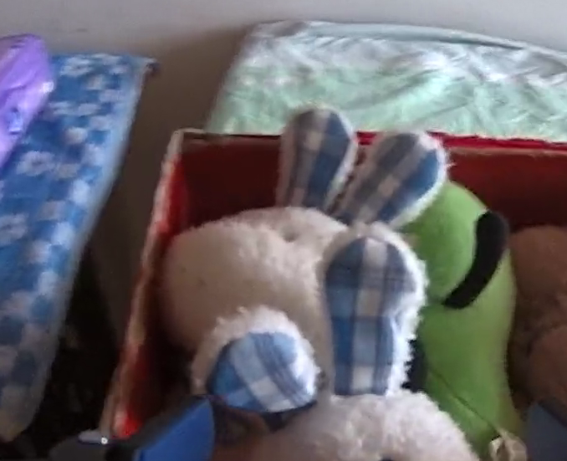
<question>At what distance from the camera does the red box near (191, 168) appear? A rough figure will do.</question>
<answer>approximately 26 cm</answer>
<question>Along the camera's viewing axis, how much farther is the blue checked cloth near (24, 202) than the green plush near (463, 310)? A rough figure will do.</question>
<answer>approximately 23 cm</answer>
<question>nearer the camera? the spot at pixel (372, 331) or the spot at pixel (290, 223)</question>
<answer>the spot at pixel (372, 331)</answer>
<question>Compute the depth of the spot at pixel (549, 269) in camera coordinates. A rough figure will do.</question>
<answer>approximately 25 cm</answer>
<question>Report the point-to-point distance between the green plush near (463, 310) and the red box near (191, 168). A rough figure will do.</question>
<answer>approximately 13 cm</answer>
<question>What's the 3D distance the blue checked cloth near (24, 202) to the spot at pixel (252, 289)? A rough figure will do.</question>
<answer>approximately 32 cm</answer>
